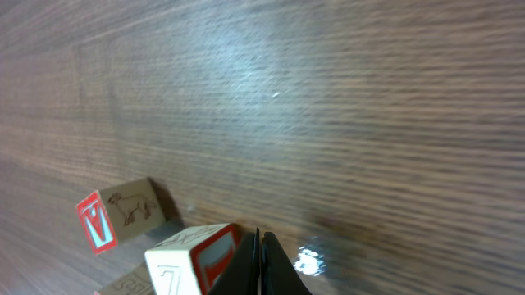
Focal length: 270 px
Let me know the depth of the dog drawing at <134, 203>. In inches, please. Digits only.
5.6

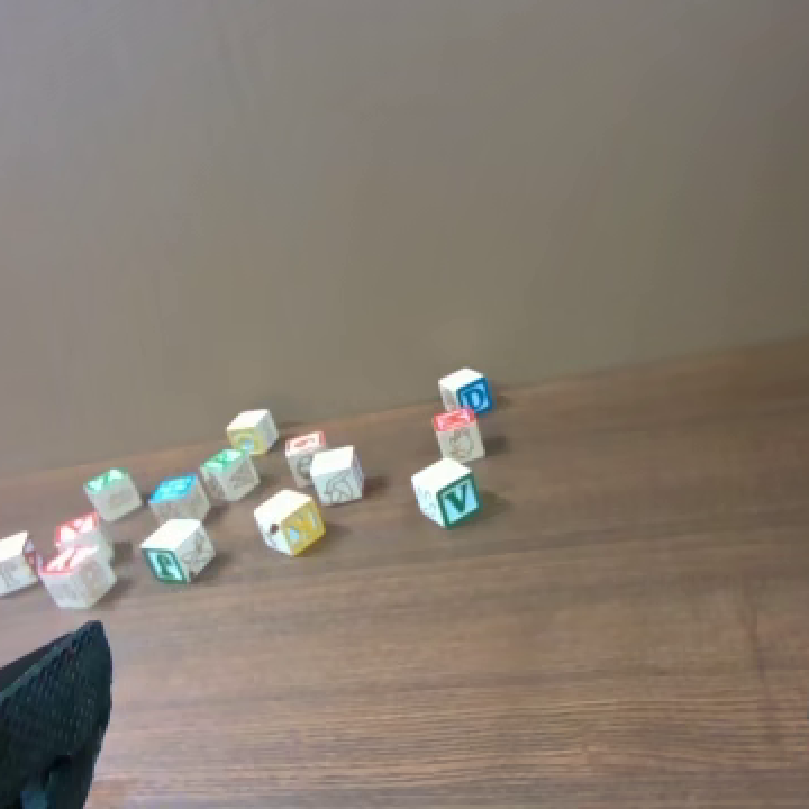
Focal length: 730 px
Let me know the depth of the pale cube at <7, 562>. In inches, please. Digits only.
20.2

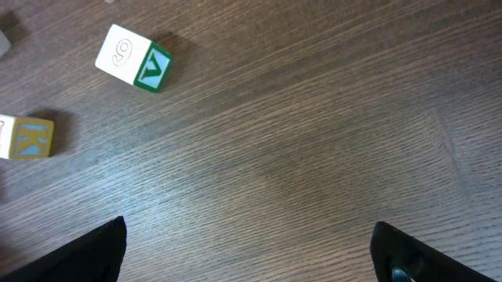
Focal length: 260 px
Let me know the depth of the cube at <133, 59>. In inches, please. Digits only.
6.0

